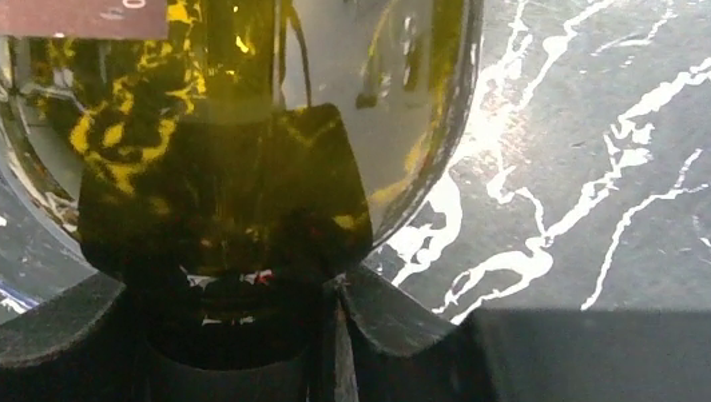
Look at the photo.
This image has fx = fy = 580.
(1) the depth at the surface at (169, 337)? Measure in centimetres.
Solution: 8.6 centimetres
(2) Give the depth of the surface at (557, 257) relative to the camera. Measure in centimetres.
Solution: 25.4 centimetres
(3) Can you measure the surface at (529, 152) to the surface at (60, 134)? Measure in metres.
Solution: 0.196 metres
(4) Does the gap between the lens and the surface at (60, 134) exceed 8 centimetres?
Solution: no
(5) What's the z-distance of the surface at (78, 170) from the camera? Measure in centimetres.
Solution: 6.7 centimetres
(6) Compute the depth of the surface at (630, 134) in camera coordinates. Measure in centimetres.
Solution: 22.6 centimetres
